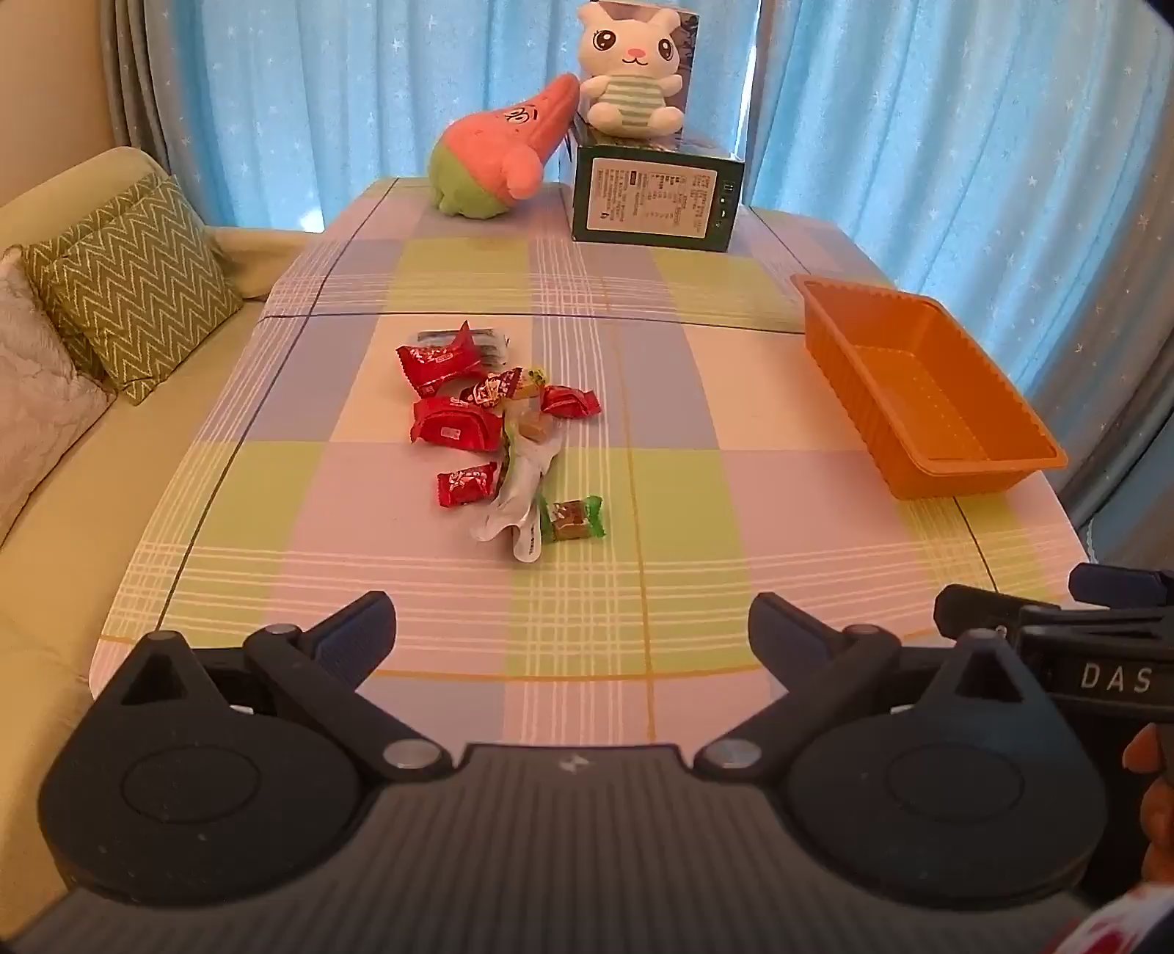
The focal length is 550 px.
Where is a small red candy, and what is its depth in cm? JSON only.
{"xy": [564, 402], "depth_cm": 40.4}
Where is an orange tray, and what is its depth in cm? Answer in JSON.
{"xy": [943, 422], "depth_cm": 46.3}
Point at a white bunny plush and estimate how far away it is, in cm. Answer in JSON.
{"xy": [629, 57], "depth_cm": 50.0}
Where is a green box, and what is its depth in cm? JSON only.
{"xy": [674, 190], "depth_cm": 59.0}
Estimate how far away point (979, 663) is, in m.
0.069
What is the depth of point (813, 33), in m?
0.643
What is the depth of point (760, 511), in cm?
36.9
